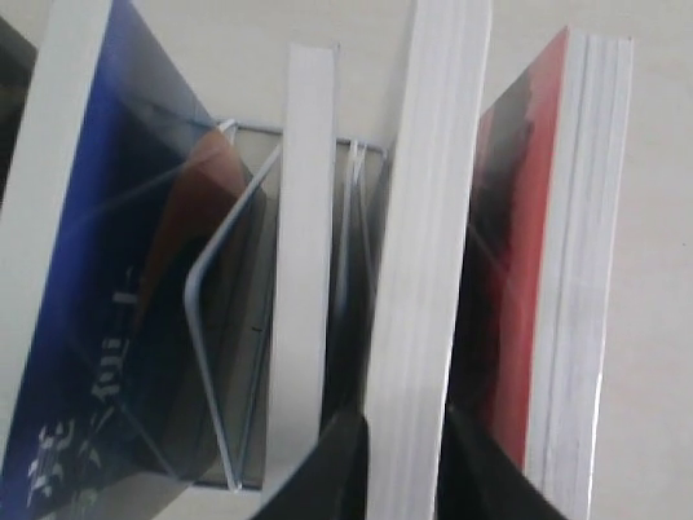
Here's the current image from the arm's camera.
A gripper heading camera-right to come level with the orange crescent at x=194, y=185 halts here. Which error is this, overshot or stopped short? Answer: overshot
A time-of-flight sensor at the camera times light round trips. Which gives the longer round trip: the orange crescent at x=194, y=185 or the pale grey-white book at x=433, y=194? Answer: the orange crescent
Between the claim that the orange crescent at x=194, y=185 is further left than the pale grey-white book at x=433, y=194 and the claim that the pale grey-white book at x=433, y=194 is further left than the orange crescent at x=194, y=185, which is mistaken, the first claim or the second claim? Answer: the second claim
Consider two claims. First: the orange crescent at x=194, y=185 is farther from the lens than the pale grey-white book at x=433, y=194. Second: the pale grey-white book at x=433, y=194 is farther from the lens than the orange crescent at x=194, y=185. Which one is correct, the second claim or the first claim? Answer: the first claim
